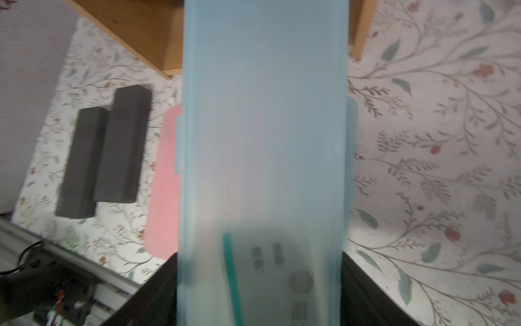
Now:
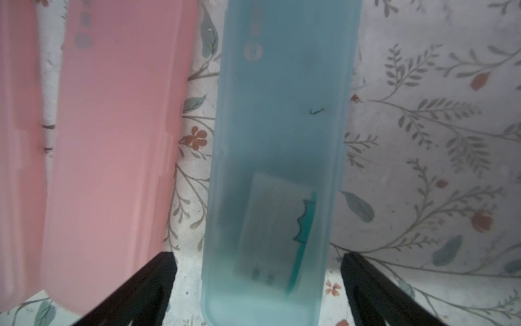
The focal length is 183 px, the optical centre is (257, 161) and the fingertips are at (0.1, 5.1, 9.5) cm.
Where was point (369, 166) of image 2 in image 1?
[372, 195]
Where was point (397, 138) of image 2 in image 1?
[388, 179]
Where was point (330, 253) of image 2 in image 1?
[349, 247]
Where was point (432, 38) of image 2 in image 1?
[402, 128]
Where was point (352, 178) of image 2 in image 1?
[362, 201]
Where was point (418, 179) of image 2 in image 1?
[404, 204]
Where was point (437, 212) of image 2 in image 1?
[420, 226]
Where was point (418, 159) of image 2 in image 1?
[402, 192]
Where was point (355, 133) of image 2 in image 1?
[362, 176]
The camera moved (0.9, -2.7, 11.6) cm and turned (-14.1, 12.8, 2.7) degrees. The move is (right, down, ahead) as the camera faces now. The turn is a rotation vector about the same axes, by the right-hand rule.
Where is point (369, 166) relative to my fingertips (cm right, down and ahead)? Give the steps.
In image 1: (372, 195)
Lens distortion: small
Without the rotation = (372, 195) rotated by (14.1, -12.8, -2.7) degrees = (321, 144)
Shift in x = 321 - 369 = -48 px
Pixels from centre = 321 - 257 = 64 px
Depth = (focal length · move right - pixels from centre · move ahead) / shift = (183 · 0.9 - 64 · 11.6) / (-48) = (164.7 - 742.4) / (-48) = -577.7 / (-48) = 12.0 cm
Right of the camera = (x - centre x) · depth / focal length = (369 - 257) · 12.0 / 183 = 7.3 cm
Down from the camera = (y - centre y) · depth / focal length = (166 - 161) · 12.0 / 183 = 0.3 cm
Offset = (right, down, depth) - fingertips = (7.3, 0.3, 12.0) - (0.1, 5.1, 9.5) = (7.2, -4.8, 2.5) cm
Between the fingers? no
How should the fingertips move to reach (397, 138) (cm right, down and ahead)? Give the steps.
In image 1: (388, 179)
Lens distortion: small
Without the rotation = (388, 179) rotated by (14.1, -12.8, -2.7) degrees = (334, 129)
Shift in x = 334 - 397 = -63 px
Pixels from centre = 334 - 257 = 77 px
Depth = (focal length · move right - pixels from centre · move ahead) / shift = (183 · 0.9 - 77 · 11.6) / (-63) = (164.7 - 893.2) / (-63) = -728.5 / (-63) = 11.6 cm
Right of the camera = (x - centre x) · depth / focal length = (397 - 257) · 11.6 / 183 = 8.9 cm
Down from the camera = (y - centre y) · depth / focal length = (138 - 161) · 11.6 / 183 = -1.5 cm
Offset = (right, down, depth) - fingertips = (8.9, -1.5, 11.6) - (0.1, 5.1, 9.5) = (8.8, -6.6, 2.1) cm
Between the fingers? no
